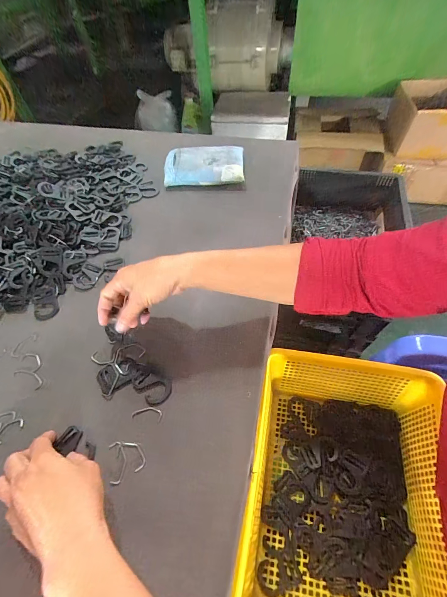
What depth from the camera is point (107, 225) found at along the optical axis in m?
0.527

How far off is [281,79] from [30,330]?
7.099 ft

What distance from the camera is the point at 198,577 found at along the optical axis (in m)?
0.268

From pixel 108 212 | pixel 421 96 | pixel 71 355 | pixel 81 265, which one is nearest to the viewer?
pixel 71 355

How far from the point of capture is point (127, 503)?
301 millimetres

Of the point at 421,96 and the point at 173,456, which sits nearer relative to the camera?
the point at 173,456

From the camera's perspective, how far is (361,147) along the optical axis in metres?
1.536

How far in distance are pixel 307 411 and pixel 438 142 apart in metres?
1.596

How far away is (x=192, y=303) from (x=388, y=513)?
374 mm

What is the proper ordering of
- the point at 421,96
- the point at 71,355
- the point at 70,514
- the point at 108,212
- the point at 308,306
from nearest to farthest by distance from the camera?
1. the point at 70,514
2. the point at 308,306
3. the point at 71,355
4. the point at 108,212
5. the point at 421,96

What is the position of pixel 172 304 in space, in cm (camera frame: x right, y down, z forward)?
(-7.5, 0.9, 42.5)

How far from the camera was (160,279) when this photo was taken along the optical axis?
1.086 feet

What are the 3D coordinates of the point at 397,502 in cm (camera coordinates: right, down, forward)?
(22.4, 26.3, 37.0)

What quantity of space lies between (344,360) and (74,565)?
1.147 ft

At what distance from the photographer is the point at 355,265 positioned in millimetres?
303

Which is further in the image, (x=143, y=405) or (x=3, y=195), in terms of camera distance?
(x=3, y=195)

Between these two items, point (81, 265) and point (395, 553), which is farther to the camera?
point (81, 265)

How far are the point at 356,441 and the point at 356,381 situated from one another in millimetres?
84

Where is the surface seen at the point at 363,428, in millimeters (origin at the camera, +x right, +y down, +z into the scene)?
(209, 193, 428)

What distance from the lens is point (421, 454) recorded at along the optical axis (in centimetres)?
36.5

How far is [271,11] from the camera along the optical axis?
1.599 metres

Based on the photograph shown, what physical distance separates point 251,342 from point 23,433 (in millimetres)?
299

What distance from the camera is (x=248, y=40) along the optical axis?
6.093 ft
